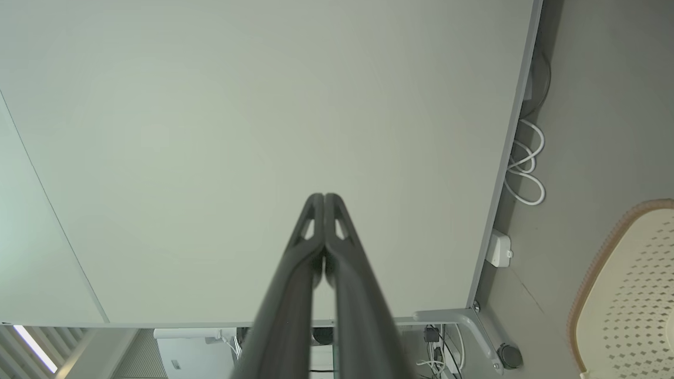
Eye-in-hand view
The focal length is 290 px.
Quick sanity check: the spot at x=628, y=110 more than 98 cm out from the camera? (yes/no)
no
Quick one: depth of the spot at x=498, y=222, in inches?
34.0 in
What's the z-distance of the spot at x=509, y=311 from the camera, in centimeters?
82.9 cm
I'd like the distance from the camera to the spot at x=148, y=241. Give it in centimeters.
75.3 cm
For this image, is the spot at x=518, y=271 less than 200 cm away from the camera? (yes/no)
yes
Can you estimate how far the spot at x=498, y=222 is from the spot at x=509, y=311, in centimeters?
25.5 cm
